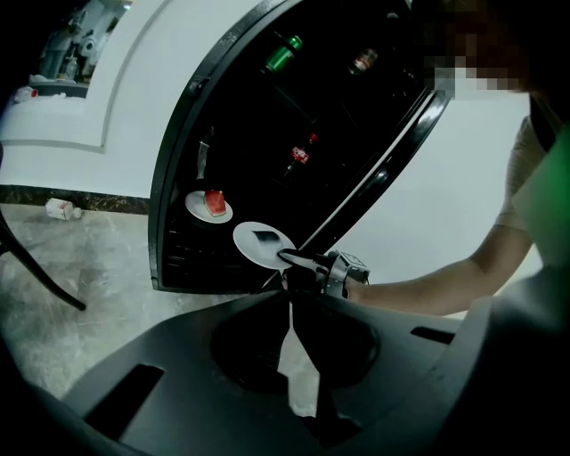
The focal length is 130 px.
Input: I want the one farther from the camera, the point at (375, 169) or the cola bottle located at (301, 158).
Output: cola bottle located at (301, 158)
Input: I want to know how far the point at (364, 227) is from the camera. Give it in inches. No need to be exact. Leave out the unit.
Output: 12
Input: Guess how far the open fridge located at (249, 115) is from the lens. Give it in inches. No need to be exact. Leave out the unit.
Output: 12
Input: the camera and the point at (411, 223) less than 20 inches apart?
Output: yes
